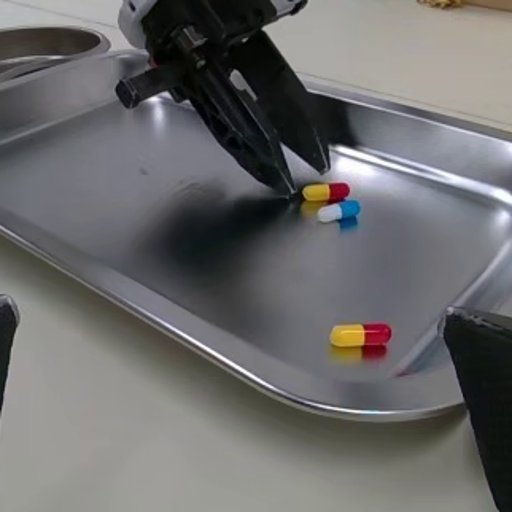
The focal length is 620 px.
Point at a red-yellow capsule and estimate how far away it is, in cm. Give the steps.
Pixel: (347, 336)
Endpoints: (331, 337), (391, 333)
Span in the image = sqrt((391 - 331)**2 + (337 - 333)**2) = 60 px
Physical span ~ 2.1 cm
Depth = focal length * physical span / span in the image = 620 * 2.1 / 60 = 21.7 cm
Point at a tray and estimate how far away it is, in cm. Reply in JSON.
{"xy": [480, 217], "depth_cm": 27.7}
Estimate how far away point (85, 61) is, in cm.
40.5
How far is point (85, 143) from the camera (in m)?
0.357
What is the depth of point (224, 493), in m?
0.167
